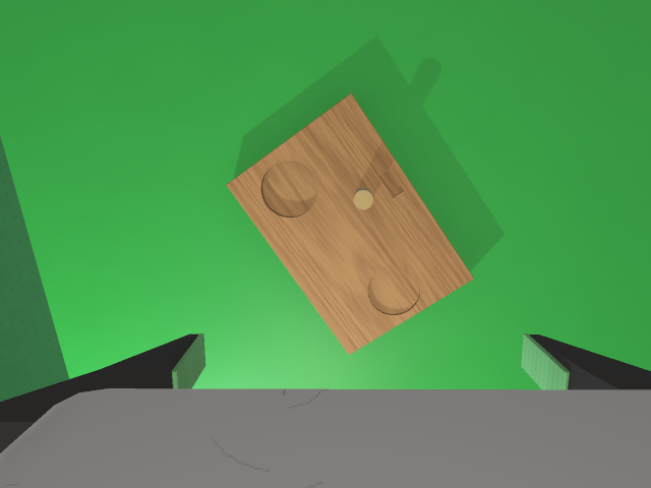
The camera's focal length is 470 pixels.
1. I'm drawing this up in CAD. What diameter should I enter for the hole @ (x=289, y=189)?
~5 cm
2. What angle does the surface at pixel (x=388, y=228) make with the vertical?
~90°
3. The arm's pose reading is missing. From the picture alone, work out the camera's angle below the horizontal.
~77°
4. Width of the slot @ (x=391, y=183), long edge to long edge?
~1 cm
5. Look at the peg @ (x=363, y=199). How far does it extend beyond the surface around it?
~3 cm
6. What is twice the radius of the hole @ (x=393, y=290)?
~5 cm
